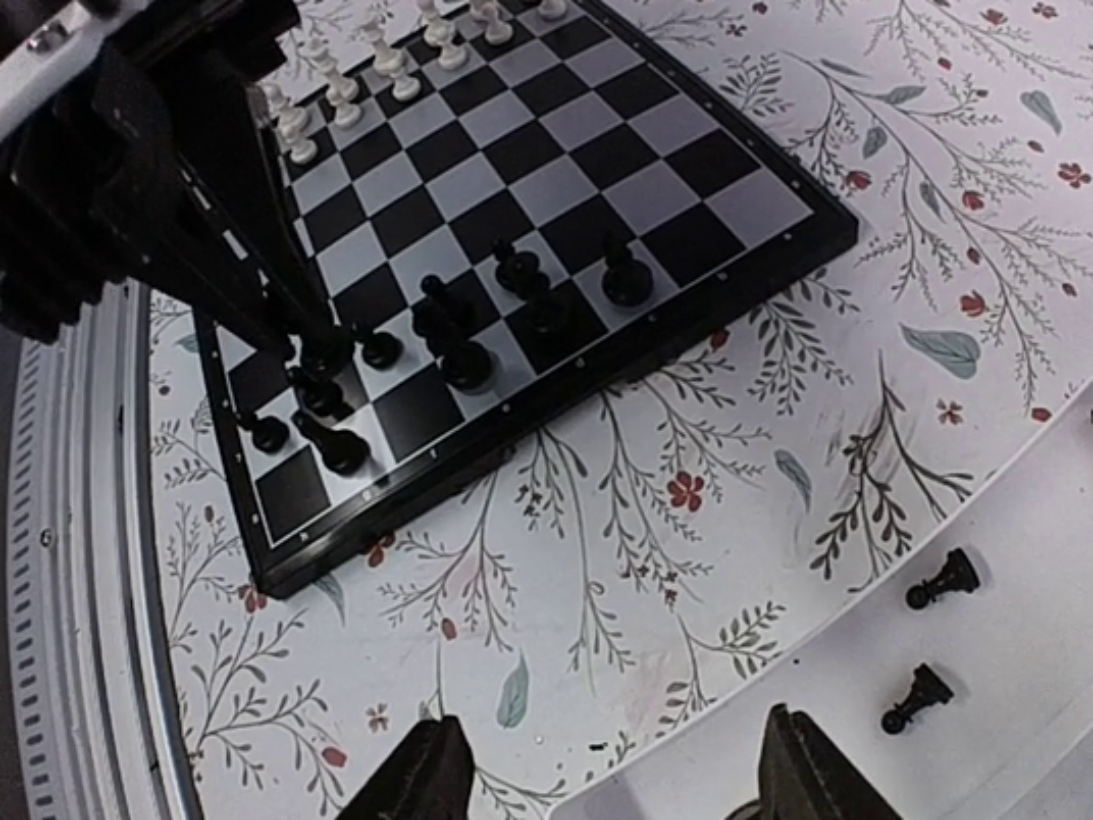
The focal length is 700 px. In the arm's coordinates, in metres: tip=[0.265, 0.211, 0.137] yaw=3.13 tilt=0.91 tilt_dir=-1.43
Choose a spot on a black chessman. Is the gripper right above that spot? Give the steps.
Black chessman: pixel (957, 576)
Going straight down, the gripper lands at: (687, 725)
Gap right in the image ~ 0.091 m
Gap up in the image ~ 0.038 m
Image right, in the arm's axes = (cos(yaw), sin(yaw)) = (cos(3.13), sin(3.13)) = (-1.000, 0.012)
Image up, in the arm's axes = (-sin(yaw), cos(yaw)) = (-0.012, -1.000)
Move = gap right * image right + gap up * image up = 0.091 * (-1.000, 0.012) + 0.038 * (-0.012, -1.000) = (-0.091, -0.037) m
New position = tip + move = (0.265, 0.211) + (-0.091, -0.037) = (0.174, 0.174) m
Length of the move = sqrt((-0.091)**2 + (-0.037)**2) = 0.098 m
Lined up (within 0.02 m)? 0.098 >= 0.02, so no
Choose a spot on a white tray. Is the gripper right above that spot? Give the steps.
White tray: pixel (1083, 759)
Going straight down, the gripper lands at: (687, 725)
Gap right in the image ~ 0.134 m
Gap up in the image ~ -0.030 m
Image right, in the arm's axes = (cos(yaw), sin(yaw)) = (cos(3.13), sin(3.13)) = (-1.000, 0.012)
Image up, in the arm's axes = (-sin(yaw), cos(yaw)) = (-0.012, -1.000)
Move = gap right * image right + gap up * image up = 0.134 * (-1.000, 0.012) + (-0.030) * (-0.012, -1.000) = (-0.134, 0.032) m
New position = tip + move = (0.265, 0.211) + (-0.134, 0.032) = (0.131, 0.243) m
Length of the move = sqrt((-0.134)**2 + 0.032**2) = 0.138 m
Lined up (within 0.02 m)? 0.138 >= 0.02, so no
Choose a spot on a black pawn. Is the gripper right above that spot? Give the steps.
Black pawn: pixel (341, 447)
Going straight down, the gripper lands at: (687, 725)
Gap right in the image ~ -0.123 m
Gap up in the image ~ 0.100 m
Image right, in the arm's axes = (cos(yaw), sin(yaw)) = (cos(3.13), sin(3.13)) = (-1.000, 0.012)
Image up, in the arm's axes = (-sin(yaw), cos(yaw)) = (-0.012, -1.000)
Move = gap right * image right + gap up * image up = -0.123 * (-1.000, 0.012) + 0.100 * (-0.012, -1.000) = (0.122, -0.101) m
New position = tip + move = (0.265, 0.211) + (0.122, -0.101) = (0.387, 0.110) m
Length of the move = sqrt(0.122**2 + (-0.101)**2) = 0.158 m
Lined up (within 0.02 m)? 0.158 >= 0.02, so no
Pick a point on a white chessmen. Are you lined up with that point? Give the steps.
White chessmen: pixel (553, 9)
Going straight down, the gripper lands at: (687, 725)
Gap right in the image ~ -0.045 m
Gap up in the image ~ 0.358 m
Image right, in the arm's axes = (cos(yaw), sin(yaw)) = (cos(3.13), sin(3.13)) = (-1.000, 0.012)
Image up, in the arm's axes = (-sin(yaw), cos(yaw)) = (-0.012, -1.000)
Move = gap right * image right + gap up * image up = -0.045 * (-1.000, 0.012) + 0.358 * (-0.012, -1.000) = (0.041, -0.359) m
New position = tip + move = (0.265, 0.211) + (0.041, -0.359) = (0.306, -0.148) m
Length of the move = sqrt(0.041**2 + (-0.359)**2) = 0.361 m
Lined up (within 0.02 m)? 0.361 >= 0.02, so no
